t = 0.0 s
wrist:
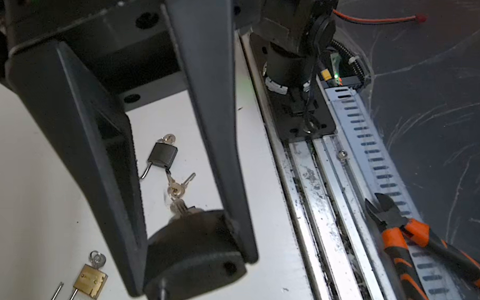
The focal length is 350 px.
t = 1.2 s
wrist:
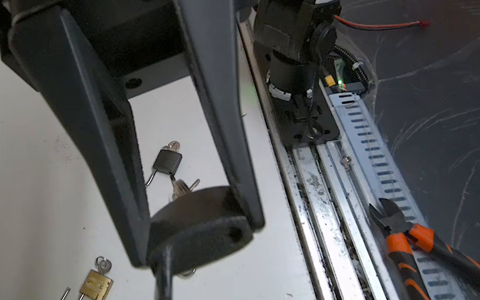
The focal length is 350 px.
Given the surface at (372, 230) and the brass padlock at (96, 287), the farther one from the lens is the surface at (372, 230).
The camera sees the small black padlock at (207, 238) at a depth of 10.4 cm.
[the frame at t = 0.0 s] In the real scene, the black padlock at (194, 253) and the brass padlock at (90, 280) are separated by 31.1 cm, point to point.
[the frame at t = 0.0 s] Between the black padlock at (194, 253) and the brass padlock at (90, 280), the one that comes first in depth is the black padlock.
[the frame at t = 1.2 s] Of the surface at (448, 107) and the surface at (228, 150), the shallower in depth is the surface at (228, 150).
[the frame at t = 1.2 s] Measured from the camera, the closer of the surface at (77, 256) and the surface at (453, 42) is the surface at (77, 256).
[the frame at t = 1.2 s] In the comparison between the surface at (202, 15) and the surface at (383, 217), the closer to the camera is the surface at (202, 15).
